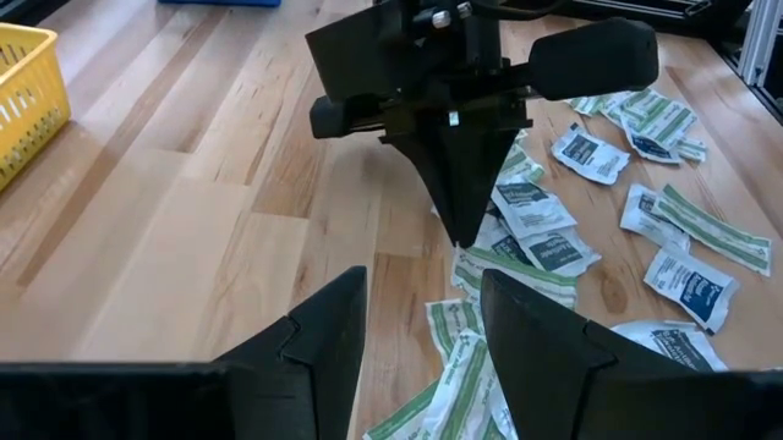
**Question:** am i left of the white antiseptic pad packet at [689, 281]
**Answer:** yes

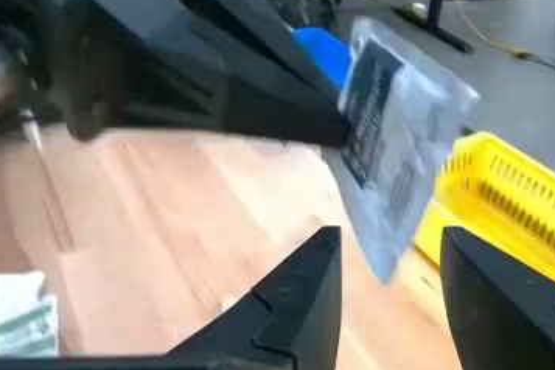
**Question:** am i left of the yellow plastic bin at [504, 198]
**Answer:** yes

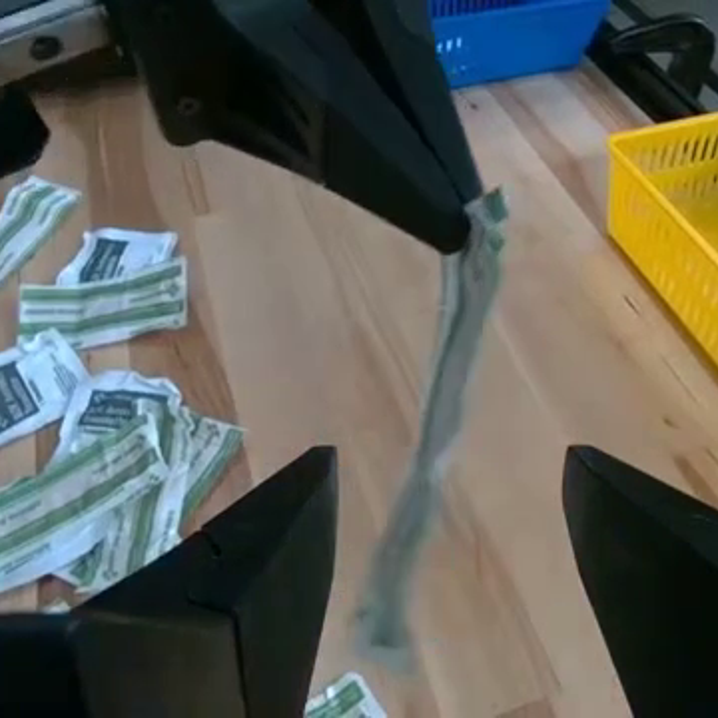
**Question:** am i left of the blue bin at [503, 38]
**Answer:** yes

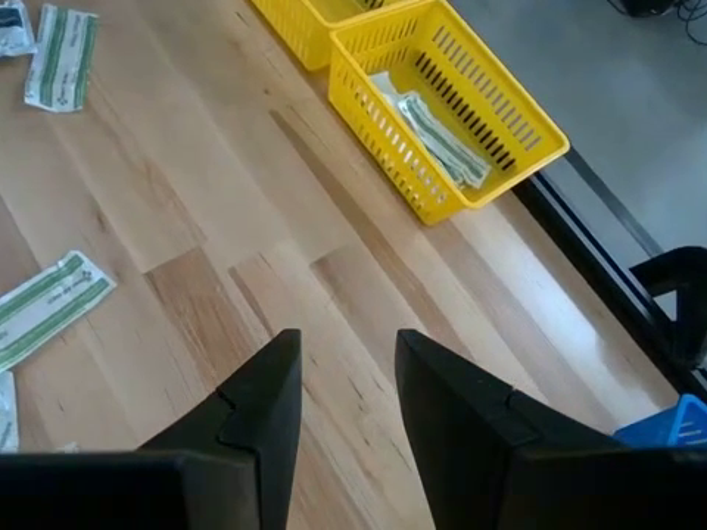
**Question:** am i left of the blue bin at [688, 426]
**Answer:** yes

